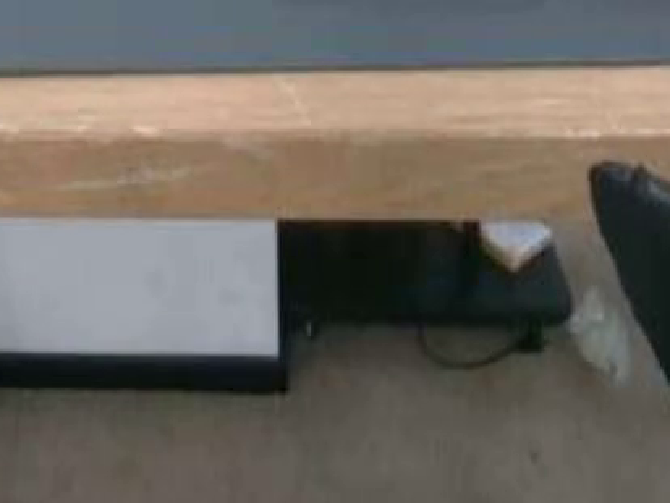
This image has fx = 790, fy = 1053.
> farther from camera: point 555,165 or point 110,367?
point 110,367
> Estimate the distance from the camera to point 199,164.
8.2 in
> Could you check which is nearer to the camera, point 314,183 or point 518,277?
point 314,183
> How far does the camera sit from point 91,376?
44.1 in
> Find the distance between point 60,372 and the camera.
44.0 in
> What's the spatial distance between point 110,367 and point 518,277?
24.1 in
